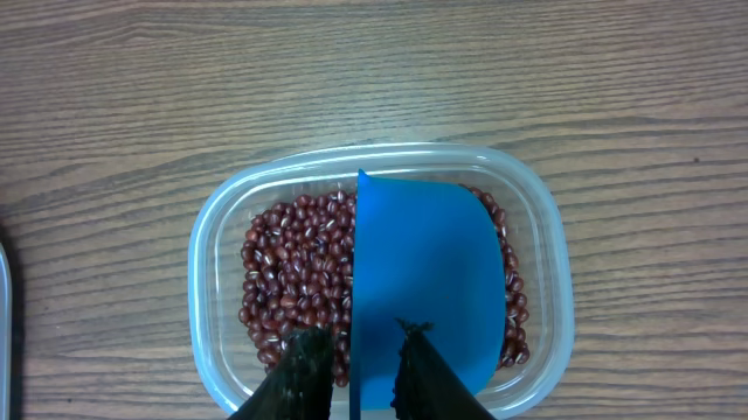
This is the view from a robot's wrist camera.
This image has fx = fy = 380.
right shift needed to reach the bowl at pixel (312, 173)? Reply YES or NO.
NO
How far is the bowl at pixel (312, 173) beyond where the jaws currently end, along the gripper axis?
approximately 8.5 centimetres
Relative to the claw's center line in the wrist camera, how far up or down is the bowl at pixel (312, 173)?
up 1.6 centimetres
